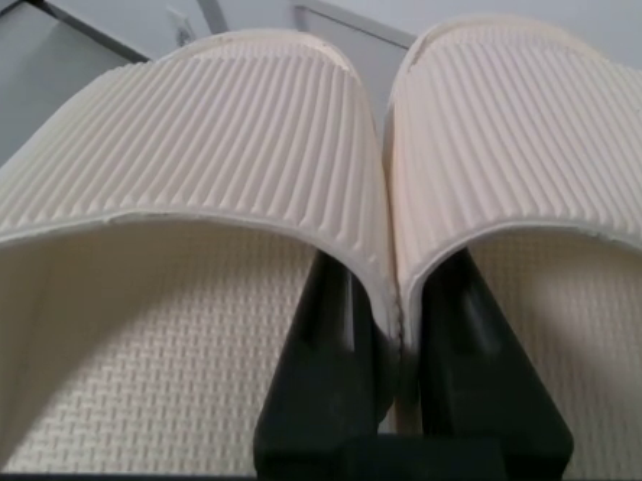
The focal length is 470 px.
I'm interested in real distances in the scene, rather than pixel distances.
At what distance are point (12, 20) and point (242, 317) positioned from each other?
2.209 metres

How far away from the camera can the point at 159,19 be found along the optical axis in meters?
1.286

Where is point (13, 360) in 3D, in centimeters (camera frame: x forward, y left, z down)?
(12.2, 7.5, 2.9)

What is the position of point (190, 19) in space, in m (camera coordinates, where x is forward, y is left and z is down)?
(1.174, 0.318, -0.541)

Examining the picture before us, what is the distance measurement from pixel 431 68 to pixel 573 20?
0.178 m

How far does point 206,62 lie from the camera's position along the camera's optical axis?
5.64 inches

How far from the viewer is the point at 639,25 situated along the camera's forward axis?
0.798 feet

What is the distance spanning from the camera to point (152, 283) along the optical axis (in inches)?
5.23

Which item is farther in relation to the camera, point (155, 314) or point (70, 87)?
point (70, 87)

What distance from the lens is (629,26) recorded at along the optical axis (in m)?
0.244

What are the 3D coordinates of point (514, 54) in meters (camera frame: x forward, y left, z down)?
(0.141, -0.059, -0.057)

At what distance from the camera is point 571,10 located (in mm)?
262

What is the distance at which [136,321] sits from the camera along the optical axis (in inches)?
5.03

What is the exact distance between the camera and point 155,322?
0.128 m

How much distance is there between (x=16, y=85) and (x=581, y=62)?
1.989 metres

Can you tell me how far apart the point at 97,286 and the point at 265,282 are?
0.044m

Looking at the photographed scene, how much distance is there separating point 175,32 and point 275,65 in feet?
4.258

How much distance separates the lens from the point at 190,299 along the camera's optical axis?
13.1 cm
